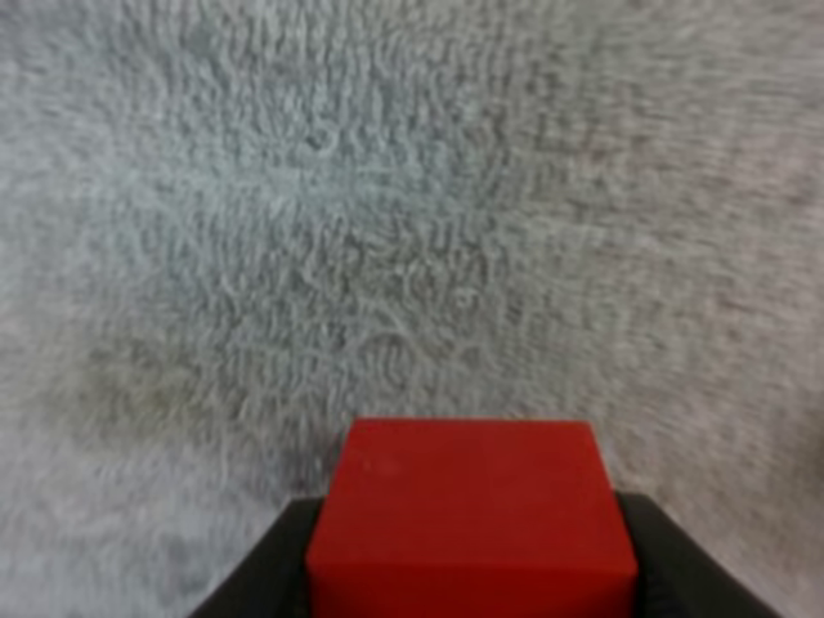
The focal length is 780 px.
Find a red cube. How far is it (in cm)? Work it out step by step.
Pixel: (453, 518)
Endpoints: (319, 518), (621, 518)
Size in the image = 621 - 319 = 302 px
Physical size ≈ 3.6 cm
Depth = focal length * physical size / size in the image = 780 * 3.6 / 302 = 9.3 cm
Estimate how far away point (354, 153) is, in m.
0.126
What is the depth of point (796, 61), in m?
0.125
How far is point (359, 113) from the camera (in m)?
0.124
